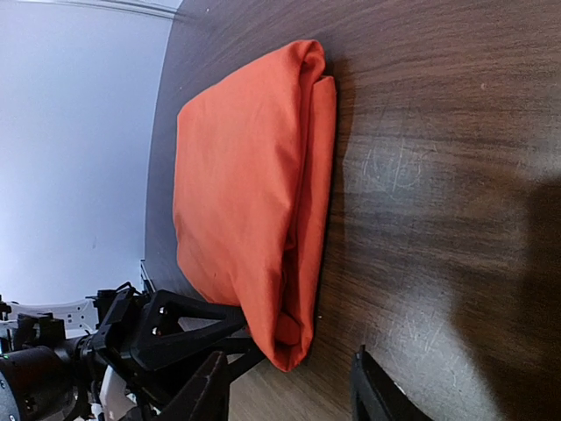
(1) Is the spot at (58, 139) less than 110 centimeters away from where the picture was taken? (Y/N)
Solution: Y
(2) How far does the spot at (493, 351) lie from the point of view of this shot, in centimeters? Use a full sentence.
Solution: Along the camera's viewing axis, the spot at (493, 351) is 8.2 centimeters out.
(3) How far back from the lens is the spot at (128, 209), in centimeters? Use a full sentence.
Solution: Measured from the camera, the spot at (128, 209) is 73.5 centimeters away.
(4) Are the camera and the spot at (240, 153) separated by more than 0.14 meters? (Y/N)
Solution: Y
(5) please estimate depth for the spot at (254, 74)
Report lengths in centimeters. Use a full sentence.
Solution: The camera is separated from the spot at (254, 74) by 17.3 centimeters.
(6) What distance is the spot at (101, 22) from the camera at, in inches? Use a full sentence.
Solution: The depth of the spot at (101, 22) is 23.9 inches.
